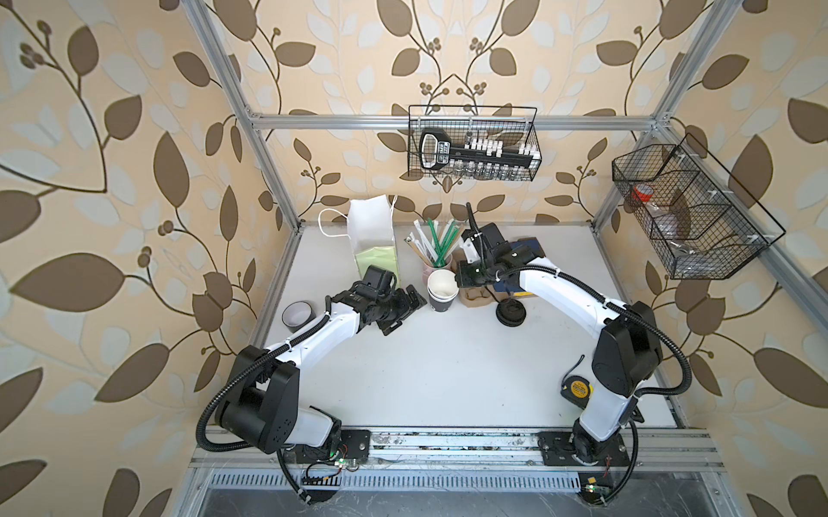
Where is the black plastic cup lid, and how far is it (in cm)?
(510, 312), 96.3 cm
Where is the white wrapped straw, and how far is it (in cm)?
(428, 243), 98.0 cm
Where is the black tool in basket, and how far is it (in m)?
(437, 152), 0.861 m
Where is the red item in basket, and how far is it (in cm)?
(642, 192), 89.0 cm
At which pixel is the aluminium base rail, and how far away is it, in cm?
(666, 461), 74.1 cm
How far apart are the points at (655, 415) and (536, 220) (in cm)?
72.0
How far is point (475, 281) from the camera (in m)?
0.772
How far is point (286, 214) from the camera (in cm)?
119.9
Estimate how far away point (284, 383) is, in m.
0.426
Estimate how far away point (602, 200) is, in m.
1.173
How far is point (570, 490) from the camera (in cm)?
70.6
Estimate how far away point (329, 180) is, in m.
1.114
